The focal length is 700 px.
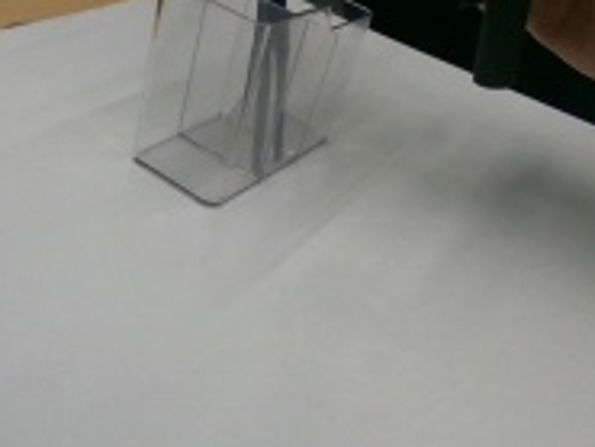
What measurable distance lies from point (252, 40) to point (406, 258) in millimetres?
140

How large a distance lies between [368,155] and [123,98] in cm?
15.9

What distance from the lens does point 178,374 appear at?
266mm

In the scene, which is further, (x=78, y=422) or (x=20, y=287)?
(x=20, y=287)

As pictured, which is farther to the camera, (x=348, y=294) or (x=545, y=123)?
(x=545, y=123)

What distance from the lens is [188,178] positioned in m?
0.366

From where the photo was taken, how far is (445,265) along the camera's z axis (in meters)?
0.377

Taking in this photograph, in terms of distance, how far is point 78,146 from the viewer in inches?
14.64

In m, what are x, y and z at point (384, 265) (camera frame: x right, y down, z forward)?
(0.043, 0.021, 0.362)

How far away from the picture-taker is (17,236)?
0.302m

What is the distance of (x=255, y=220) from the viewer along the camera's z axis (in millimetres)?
362

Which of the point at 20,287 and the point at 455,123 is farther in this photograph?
the point at 455,123

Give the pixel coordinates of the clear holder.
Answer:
(252, 75)

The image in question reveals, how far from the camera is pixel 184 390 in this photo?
0.261 m

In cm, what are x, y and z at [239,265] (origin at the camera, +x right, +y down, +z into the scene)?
(-2.8, 2.0, 32.9)

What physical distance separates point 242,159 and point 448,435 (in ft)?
0.543

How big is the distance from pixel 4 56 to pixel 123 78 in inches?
3.01

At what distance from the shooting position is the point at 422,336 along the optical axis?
0.326 meters
